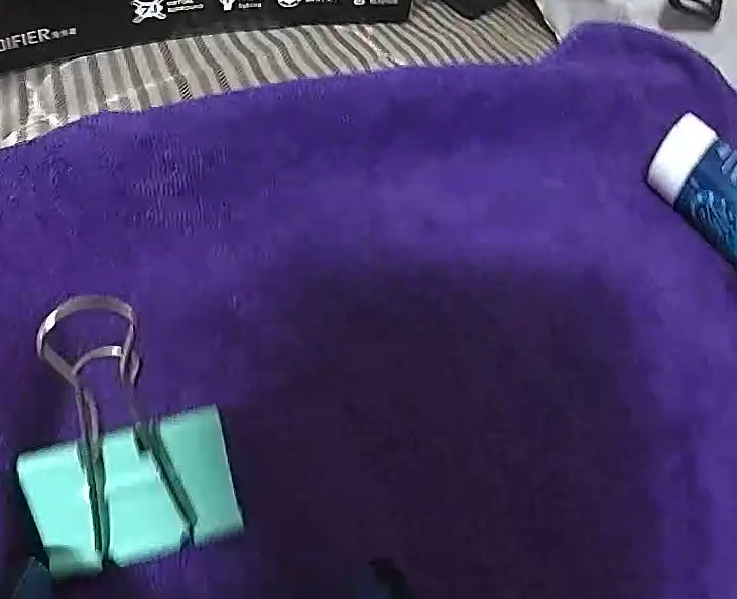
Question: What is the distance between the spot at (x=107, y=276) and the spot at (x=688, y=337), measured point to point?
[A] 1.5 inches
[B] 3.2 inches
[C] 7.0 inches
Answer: C

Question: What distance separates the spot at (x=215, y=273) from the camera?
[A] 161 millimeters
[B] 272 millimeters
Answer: A

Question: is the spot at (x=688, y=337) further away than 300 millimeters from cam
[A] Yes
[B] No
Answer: B

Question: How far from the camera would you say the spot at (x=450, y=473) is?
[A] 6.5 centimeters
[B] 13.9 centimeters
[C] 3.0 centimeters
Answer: B

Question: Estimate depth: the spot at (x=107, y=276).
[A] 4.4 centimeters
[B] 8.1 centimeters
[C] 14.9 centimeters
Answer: C

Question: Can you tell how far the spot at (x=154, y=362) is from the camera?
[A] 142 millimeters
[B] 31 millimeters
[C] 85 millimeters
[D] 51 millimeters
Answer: A

